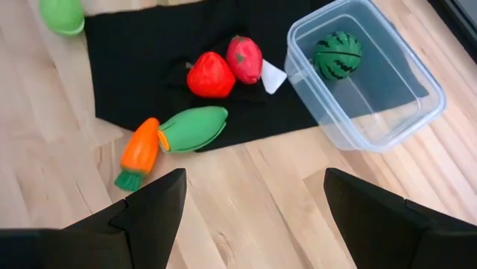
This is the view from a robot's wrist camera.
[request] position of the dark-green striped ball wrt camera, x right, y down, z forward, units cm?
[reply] (12.7, -10.5, 29.7)
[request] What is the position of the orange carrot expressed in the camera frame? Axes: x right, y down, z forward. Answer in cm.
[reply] (-11.2, 2.2, 28.1)
